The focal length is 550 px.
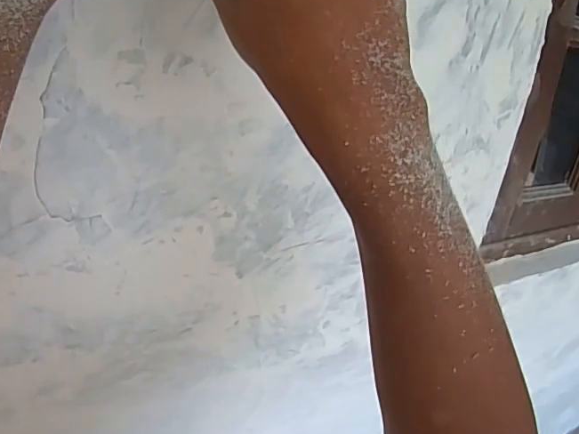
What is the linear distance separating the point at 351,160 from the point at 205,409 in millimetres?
465

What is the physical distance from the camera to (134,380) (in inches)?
19.91

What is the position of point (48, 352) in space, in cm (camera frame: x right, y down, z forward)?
(-21.1, 11.9, 43.7)

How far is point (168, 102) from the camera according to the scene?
351 millimetres

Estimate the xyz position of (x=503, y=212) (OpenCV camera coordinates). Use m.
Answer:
(0.264, -0.009, 0.634)

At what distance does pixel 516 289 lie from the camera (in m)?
0.678

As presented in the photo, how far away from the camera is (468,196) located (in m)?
0.531

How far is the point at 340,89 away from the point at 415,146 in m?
0.036

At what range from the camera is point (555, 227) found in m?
0.709

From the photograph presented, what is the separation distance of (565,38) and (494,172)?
6.76 inches

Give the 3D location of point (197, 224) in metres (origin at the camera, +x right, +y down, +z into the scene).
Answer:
(-0.071, 0.006, 0.420)

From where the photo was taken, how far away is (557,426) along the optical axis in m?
1.338

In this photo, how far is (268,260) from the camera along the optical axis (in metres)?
0.475

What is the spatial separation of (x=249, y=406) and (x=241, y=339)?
130 millimetres

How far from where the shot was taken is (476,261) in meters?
0.222

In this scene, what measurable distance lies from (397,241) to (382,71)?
0.063 metres

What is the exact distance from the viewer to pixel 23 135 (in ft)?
1.036
